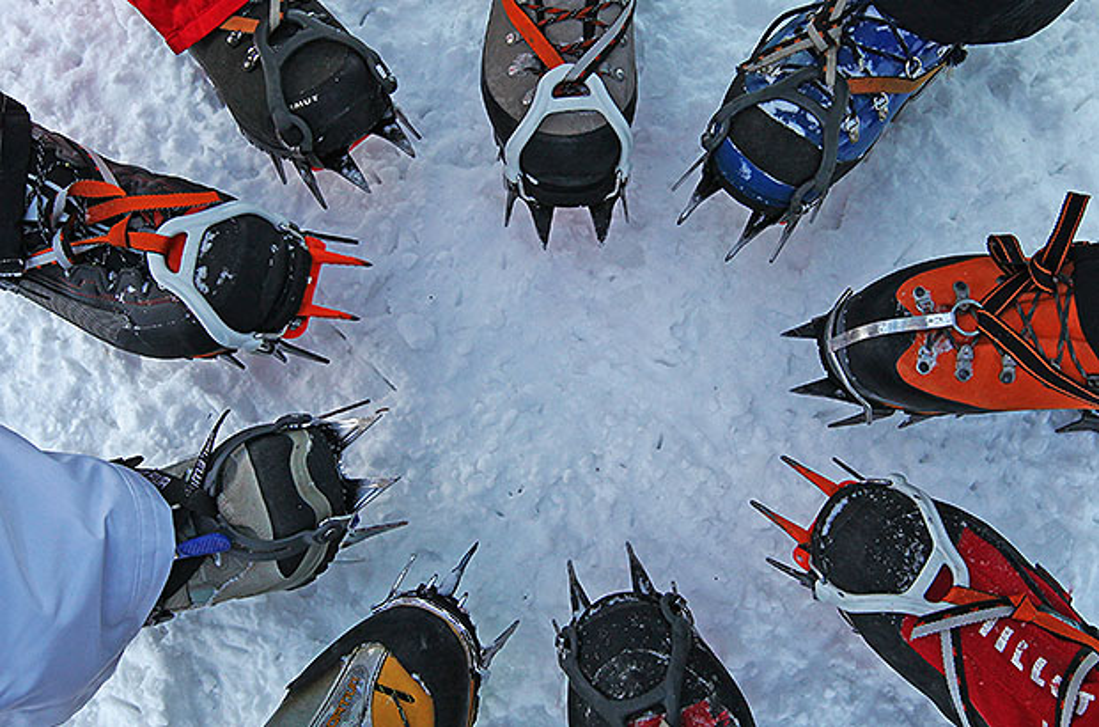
Taking depth into account, the steel spike seen at (204, 456) and the mountaineering boot seen at (263, 509) are 0.067 meters apart.
Taking depth into account, point (839, 71) and point (555, 578) are 0.424 meters apart.
Taking depth into account, point (468, 20) and point (676, 401) are 0.356 meters apart.
From where the picture was taken, the mountaineering boot seen at (263, 509) is about 0.688 meters away.
The estimated depth of the steel spike seen at (204, 456) from the camera is 0.720 meters.
From the lens, point (839, 71) is about 0.728 meters away.
The camera's distance to point (555, 578) comes out to 0.799 meters.
